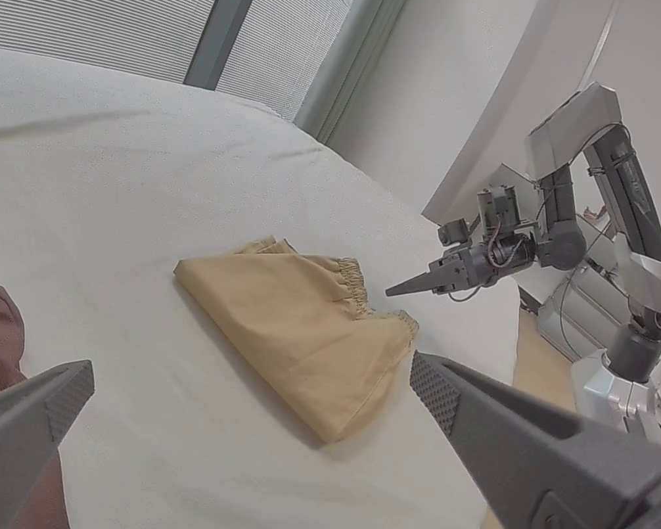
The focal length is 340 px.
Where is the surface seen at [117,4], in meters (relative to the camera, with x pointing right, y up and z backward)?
(-0.753, 0.953, -0.850)

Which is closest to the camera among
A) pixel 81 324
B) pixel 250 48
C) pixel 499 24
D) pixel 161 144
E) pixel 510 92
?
pixel 81 324

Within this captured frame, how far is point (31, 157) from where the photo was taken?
348 mm

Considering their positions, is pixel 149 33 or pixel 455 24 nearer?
pixel 149 33

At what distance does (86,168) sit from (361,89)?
1950mm

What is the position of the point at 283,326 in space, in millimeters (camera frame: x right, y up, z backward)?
(-49, -67, -369)

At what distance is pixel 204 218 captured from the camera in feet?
1.642

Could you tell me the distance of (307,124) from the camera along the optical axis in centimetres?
193.2

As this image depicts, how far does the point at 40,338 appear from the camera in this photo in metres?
0.220

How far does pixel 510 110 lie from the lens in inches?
90.27

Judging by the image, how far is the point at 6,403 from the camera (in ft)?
0.166

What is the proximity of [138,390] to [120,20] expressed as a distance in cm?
136.4

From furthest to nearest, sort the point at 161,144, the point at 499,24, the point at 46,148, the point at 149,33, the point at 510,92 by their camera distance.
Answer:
the point at 510,92
the point at 499,24
the point at 149,33
the point at 161,144
the point at 46,148

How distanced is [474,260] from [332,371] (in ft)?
0.733

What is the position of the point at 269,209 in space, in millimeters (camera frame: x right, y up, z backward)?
(-116, 106, -647)

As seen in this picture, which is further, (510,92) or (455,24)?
(510,92)

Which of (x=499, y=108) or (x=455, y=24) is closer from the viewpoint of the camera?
(x=455, y=24)

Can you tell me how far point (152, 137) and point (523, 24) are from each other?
2134 millimetres

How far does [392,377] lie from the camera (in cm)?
39.4

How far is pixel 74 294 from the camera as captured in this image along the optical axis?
270mm

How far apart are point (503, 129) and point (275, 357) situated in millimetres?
2651

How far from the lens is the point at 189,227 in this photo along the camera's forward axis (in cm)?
46.1

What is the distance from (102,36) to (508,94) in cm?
244.5
